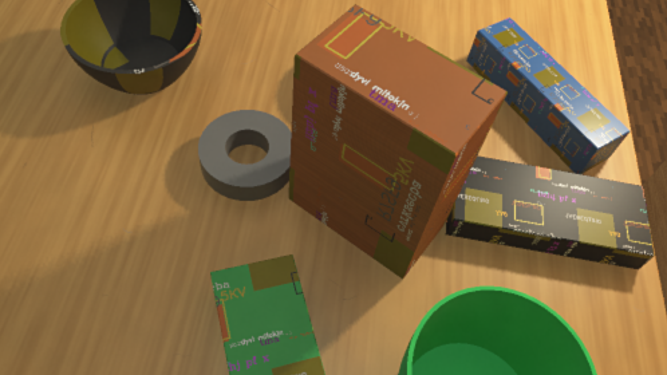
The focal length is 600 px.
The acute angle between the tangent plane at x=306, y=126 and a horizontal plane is 90°.
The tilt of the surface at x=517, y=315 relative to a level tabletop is 88°.
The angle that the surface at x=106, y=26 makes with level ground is 62°.
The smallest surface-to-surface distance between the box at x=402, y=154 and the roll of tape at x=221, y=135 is 0.9 centimetres.
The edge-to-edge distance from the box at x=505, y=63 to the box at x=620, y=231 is 1.5 centimetres.
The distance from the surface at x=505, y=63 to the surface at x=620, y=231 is 16.3 centimetres.
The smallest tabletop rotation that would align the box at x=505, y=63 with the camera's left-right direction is 58°.
